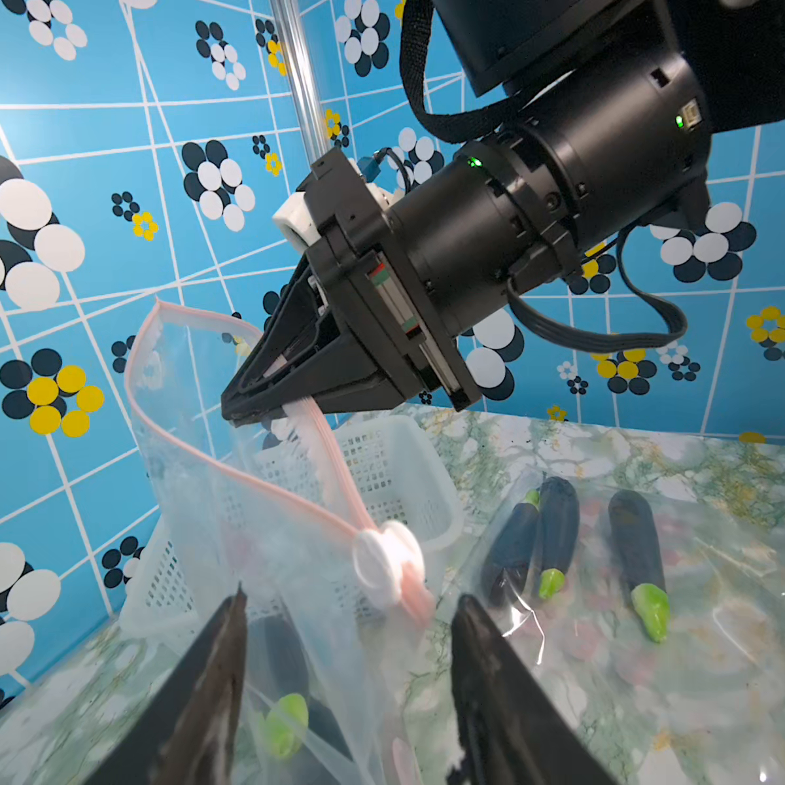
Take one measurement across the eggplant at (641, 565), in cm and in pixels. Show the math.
Actual size ≈ 14.9 cm
Edge pixels: (623, 490), (660, 641)
Apparent size = √((660 - 623)² + (641 - 490)²) = 155 px
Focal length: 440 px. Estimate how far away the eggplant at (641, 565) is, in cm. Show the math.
Depth = focal length × actual size / apparent size = 440 × 14.9 / 155 = 42.3 cm
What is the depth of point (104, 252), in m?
0.60
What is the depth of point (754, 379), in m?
0.60
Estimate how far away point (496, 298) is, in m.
0.16
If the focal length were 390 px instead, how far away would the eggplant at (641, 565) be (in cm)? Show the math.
Depth = focal length × actual size / apparent size = 390 × 14.9 / 155 = 37.5 cm
